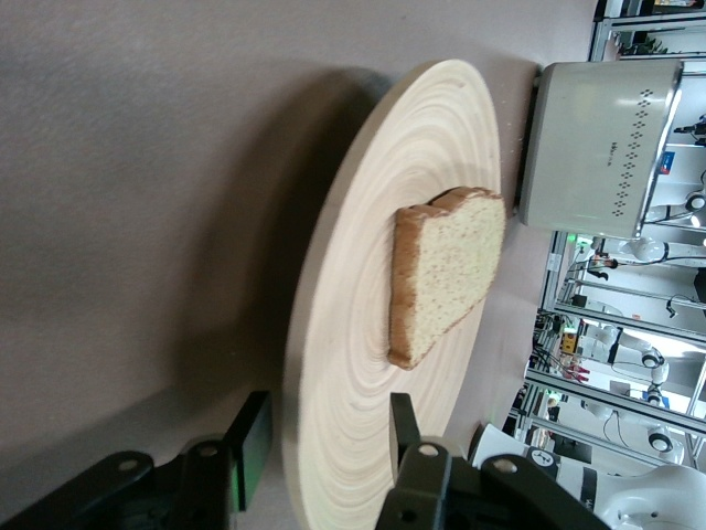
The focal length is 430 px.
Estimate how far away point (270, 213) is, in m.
0.193
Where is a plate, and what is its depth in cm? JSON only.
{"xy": [364, 332], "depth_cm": 26.6}
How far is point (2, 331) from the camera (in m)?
0.112
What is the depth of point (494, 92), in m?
0.463
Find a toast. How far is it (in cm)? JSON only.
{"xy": [447, 275], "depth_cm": 31.8}
